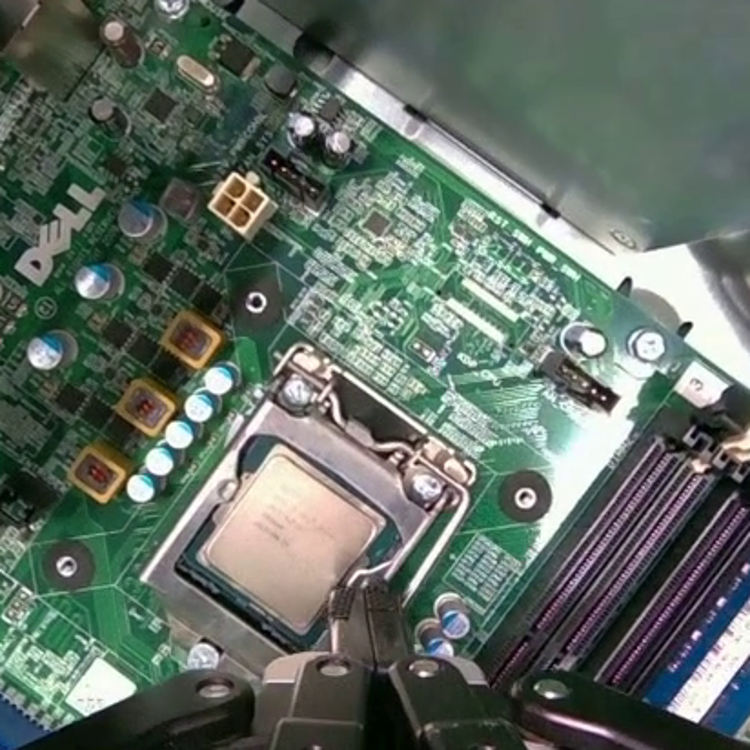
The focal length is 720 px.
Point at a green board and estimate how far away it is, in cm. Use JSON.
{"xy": [408, 277], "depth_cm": 16.5}
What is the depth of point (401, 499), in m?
0.161
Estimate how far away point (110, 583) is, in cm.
16.7
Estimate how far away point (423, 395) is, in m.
0.165
